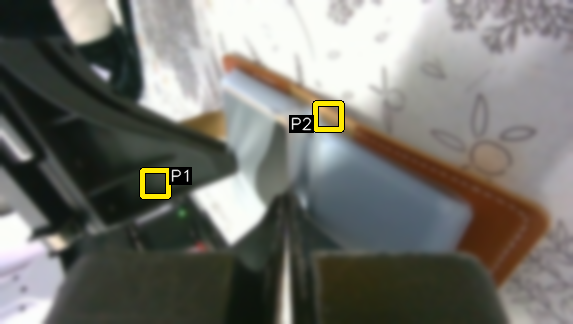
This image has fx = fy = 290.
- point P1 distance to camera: 6.7in
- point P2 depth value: 4.6in
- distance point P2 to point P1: 4.4in
